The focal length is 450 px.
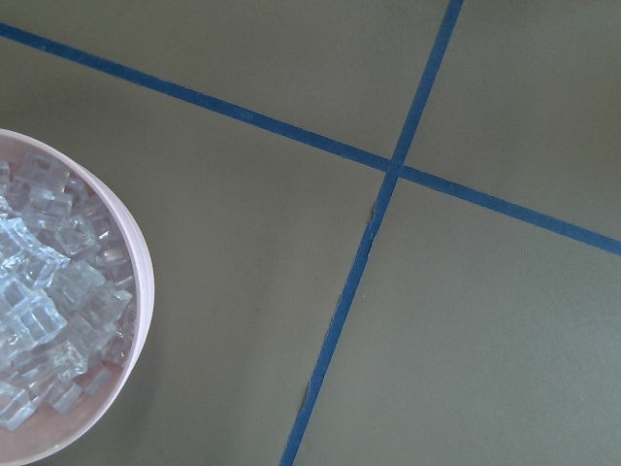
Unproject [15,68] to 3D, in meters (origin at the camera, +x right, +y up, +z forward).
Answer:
(-0.233, 0.128, 0.351)

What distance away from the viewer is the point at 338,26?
13.54 inches

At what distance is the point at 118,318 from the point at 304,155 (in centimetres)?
17.6

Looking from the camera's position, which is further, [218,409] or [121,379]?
[218,409]

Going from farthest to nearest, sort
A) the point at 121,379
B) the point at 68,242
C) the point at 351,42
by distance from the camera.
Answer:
1. the point at 351,42
2. the point at 68,242
3. the point at 121,379

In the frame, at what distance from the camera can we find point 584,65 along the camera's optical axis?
340 millimetres

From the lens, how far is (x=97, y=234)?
0.30m

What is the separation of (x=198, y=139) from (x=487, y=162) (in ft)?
0.74

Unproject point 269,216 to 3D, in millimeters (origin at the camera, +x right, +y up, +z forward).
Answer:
(-33, 11, 350)

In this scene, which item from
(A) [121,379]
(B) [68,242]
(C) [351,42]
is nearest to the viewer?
(A) [121,379]

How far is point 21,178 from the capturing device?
29.5cm

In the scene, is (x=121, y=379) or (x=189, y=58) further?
(x=189, y=58)

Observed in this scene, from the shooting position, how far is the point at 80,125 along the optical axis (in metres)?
0.35

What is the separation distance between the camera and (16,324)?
29.2 cm

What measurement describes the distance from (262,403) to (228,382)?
3.2cm

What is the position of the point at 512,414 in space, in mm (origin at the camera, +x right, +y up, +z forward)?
(158, -143, 352)

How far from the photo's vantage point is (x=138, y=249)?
0.888 ft

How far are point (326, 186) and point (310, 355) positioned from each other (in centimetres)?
13.3

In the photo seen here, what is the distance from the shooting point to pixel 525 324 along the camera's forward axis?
349mm

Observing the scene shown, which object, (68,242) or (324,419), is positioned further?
(324,419)

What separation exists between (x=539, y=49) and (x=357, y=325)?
0.831ft

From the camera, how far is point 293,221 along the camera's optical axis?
350mm

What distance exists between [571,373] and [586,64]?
0.24 m
